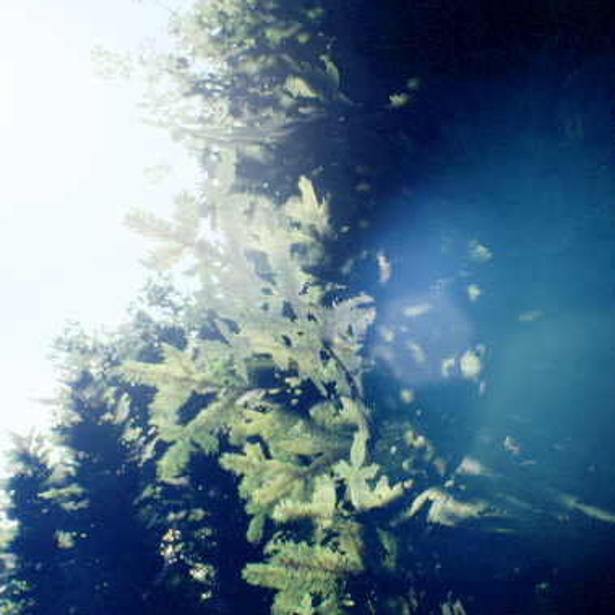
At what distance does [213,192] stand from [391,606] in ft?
11.9

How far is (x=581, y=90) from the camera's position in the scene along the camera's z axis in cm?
419

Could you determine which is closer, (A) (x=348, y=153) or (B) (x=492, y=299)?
(B) (x=492, y=299)

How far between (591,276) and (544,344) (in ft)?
2.76

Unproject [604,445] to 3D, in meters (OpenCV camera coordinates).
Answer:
(2.30, 1.06, 4.01)

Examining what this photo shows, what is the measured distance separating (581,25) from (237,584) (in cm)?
1987

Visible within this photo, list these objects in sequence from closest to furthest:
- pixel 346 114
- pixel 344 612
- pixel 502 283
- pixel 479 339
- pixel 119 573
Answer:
pixel 344 612 < pixel 502 283 < pixel 479 339 < pixel 346 114 < pixel 119 573

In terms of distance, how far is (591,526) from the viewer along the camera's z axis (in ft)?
12.5

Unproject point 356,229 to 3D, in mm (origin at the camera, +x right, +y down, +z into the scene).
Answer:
(519, -834, 5443)

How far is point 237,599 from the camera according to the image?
1730 cm

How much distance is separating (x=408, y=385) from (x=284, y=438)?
2.58 meters

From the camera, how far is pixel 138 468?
22172 millimetres

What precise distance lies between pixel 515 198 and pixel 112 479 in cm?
2152

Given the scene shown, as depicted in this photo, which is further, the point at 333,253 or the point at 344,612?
the point at 333,253

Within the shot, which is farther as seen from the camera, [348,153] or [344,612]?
[348,153]

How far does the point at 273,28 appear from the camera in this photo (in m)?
6.04

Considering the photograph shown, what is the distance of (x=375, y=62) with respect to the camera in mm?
6354

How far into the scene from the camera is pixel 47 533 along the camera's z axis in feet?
75.8

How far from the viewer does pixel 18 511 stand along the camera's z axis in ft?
77.4

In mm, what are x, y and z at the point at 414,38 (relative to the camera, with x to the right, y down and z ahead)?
(1298, -3269, 6088)

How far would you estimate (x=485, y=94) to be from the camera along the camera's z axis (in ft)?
16.1

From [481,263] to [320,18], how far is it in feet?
13.2

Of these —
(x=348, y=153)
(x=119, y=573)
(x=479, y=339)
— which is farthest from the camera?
(x=119, y=573)
